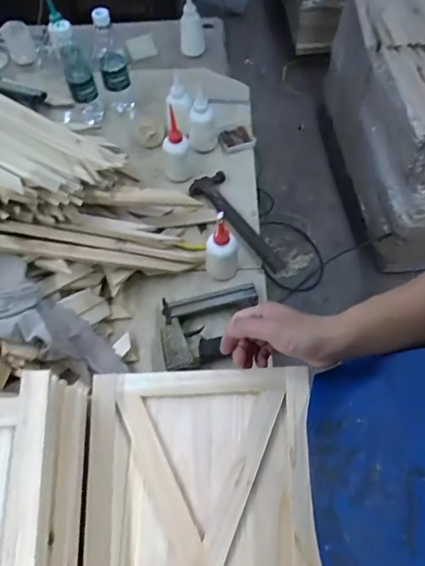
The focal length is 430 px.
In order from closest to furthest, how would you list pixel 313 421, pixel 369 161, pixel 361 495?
pixel 361 495 → pixel 313 421 → pixel 369 161

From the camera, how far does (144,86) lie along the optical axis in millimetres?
1045

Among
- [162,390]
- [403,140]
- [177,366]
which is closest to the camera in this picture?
[162,390]

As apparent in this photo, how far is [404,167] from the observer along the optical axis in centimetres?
122.6

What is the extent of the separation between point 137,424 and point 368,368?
269 millimetres

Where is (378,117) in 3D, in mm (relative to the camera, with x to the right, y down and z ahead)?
(505, -505, 1304)

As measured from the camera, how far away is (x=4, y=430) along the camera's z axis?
42.2cm

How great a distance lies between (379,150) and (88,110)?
83.8 centimetres

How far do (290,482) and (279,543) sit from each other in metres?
0.058

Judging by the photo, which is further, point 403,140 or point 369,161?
point 369,161

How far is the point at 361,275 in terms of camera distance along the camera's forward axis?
1.525 meters

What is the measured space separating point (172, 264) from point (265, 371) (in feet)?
1.135

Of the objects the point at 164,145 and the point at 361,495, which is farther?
the point at 164,145

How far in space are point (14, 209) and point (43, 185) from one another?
0.067m

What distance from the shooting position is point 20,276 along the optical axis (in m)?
0.701

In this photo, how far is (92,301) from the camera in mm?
768

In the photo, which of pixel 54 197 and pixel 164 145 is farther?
pixel 164 145

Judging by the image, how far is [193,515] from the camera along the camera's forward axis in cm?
46.0

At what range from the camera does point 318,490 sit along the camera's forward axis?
404 millimetres

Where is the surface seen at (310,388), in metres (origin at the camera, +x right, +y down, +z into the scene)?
(0.114, 0.123, 0.507)

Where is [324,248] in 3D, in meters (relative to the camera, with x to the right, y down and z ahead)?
(0.408, -0.127, 1.570)

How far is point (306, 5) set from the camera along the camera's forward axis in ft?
6.472

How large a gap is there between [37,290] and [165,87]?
0.598 m
